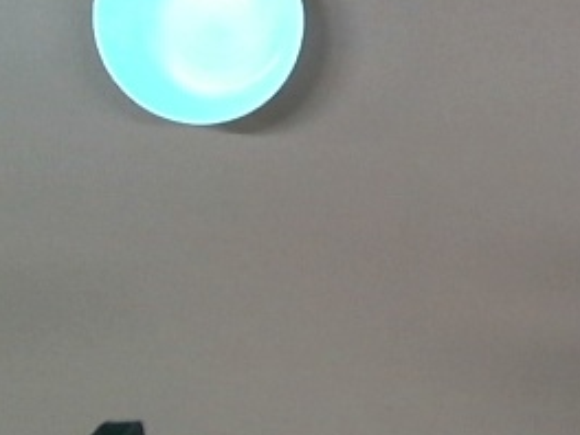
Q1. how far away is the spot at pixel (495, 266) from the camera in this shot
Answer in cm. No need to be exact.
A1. 54cm

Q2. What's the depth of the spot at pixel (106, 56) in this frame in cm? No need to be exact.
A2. 52cm

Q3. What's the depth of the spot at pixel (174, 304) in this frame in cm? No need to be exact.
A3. 58cm

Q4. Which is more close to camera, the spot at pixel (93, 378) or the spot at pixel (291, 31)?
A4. the spot at pixel (291, 31)

